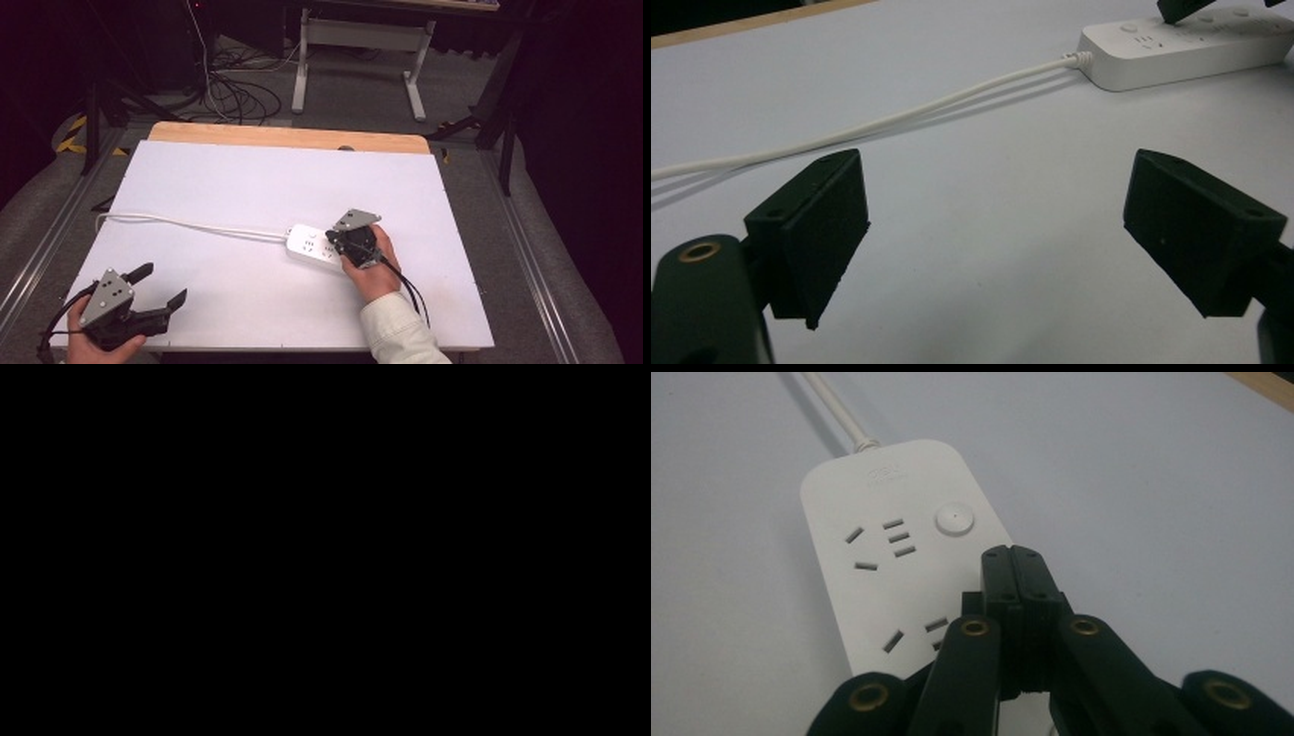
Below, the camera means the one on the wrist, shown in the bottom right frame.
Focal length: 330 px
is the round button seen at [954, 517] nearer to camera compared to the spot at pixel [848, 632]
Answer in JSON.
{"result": false}
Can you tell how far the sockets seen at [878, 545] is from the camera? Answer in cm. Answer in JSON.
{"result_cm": 11.8}
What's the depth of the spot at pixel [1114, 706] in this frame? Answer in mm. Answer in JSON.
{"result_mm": 50}
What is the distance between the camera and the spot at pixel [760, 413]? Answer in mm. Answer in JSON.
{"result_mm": 185}
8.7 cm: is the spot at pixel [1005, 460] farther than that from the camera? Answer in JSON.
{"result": true}
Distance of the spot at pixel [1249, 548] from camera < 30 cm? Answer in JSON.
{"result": true}
